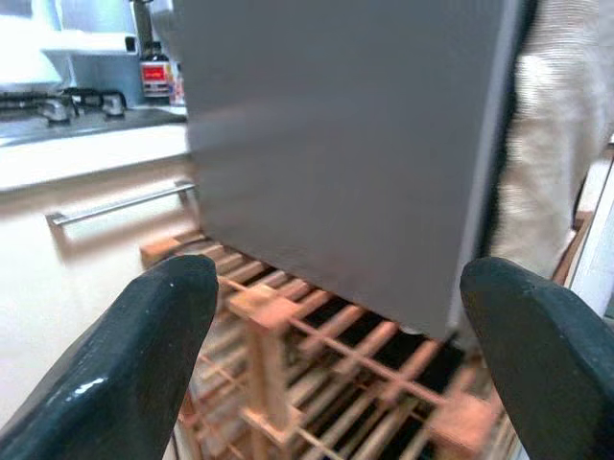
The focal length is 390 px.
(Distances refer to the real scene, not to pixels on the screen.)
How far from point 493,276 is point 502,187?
0.735ft

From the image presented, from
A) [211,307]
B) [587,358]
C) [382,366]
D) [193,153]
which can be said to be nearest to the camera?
[587,358]

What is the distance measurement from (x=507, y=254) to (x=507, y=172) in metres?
0.069

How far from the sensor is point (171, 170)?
57.4 centimetres

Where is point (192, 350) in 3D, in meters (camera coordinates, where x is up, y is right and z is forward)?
(-0.025, -0.025, 0.082)

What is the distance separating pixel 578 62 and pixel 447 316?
215 mm

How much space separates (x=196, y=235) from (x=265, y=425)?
0.938 ft

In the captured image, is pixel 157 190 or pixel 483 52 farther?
pixel 157 190

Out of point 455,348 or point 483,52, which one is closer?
point 483,52

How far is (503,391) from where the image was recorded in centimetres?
8.4

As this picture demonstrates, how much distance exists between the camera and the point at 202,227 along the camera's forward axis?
57.6cm

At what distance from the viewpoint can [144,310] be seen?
2.65 inches

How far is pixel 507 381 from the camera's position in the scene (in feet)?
0.267

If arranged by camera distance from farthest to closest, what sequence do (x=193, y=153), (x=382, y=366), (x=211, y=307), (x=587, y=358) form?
(x=193, y=153) → (x=382, y=366) → (x=211, y=307) → (x=587, y=358)

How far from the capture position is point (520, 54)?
248 mm

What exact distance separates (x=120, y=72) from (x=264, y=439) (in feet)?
2.637

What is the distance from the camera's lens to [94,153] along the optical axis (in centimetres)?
48.5

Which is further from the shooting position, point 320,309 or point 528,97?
point 320,309

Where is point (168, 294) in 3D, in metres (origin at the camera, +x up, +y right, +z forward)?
(-0.012, -0.026, 0.072)

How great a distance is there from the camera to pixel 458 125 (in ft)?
0.925

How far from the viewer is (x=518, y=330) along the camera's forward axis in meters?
0.077

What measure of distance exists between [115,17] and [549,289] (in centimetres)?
102.2

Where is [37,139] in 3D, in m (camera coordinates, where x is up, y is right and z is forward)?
(0.106, -0.314, 0.449)
